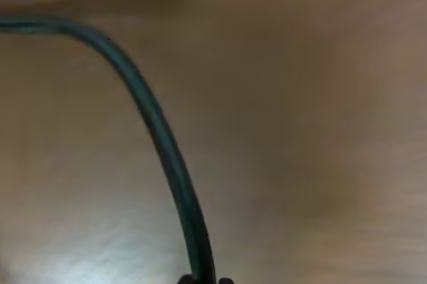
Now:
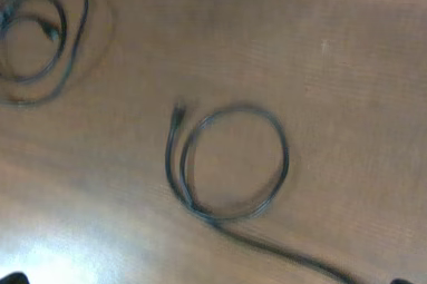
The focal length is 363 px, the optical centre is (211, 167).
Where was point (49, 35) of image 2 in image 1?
out of view
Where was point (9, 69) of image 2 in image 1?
out of view
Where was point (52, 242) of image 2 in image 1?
out of view
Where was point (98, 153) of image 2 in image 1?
out of view
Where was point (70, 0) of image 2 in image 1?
out of view
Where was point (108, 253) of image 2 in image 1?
out of view
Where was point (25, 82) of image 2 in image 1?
out of view
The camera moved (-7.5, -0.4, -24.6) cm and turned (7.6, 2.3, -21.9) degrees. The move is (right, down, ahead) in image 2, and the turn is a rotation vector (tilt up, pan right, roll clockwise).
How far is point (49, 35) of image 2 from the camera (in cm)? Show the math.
Match in image 1: out of view, so can't triangulate
Depth: about 51.3 cm
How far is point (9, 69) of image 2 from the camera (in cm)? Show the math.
Match in image 1: out of view, so can't triangulate
Depth: about 54.0 cm
